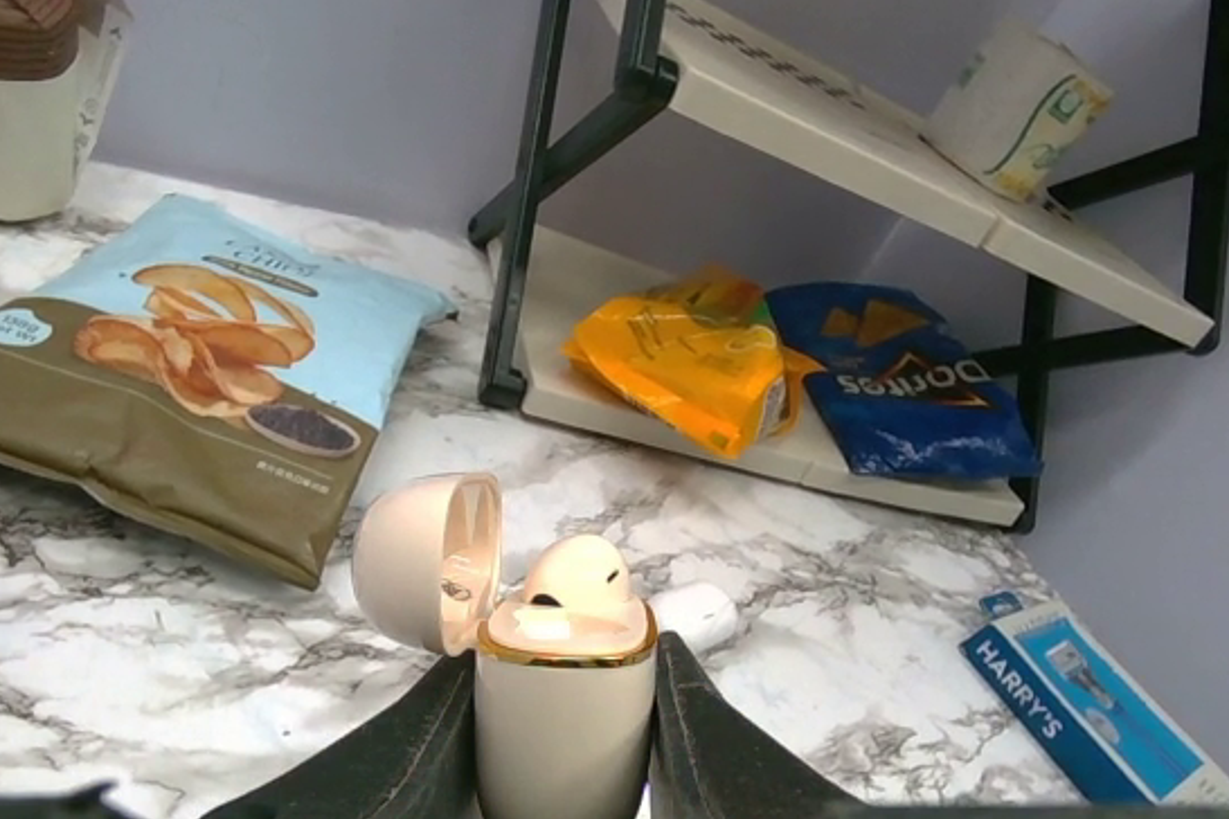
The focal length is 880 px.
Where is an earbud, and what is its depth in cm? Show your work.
Location: (584, 574)
Endpoints: (530, 573), (629, 573)
Apparent span = 629 - 530 = 99 px
Real span ≈ 1.5 cm
Depth = focal length * real span / apparent span = 880 * 1.5 / 99 = 13.3 cm
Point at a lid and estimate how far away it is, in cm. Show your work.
Location: (428, 541)
Endpoints: (421, 647), (430, 477)
Apparent span = sqrt((430 - 421)^2 + (647 - 477)^2) = 170 px
Real span ≈ 2.3 cm
Depth = focal length * real span / apparent span = 880 * 2.3 / 170 = 11.9 cm
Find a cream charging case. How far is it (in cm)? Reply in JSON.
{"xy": [563, 678], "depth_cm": 10.3}
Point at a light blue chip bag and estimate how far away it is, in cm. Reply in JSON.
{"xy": [203, 374], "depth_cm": 41.9}
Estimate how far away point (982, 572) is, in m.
0.73
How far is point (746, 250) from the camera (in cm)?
83.9
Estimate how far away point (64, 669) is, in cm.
33.2
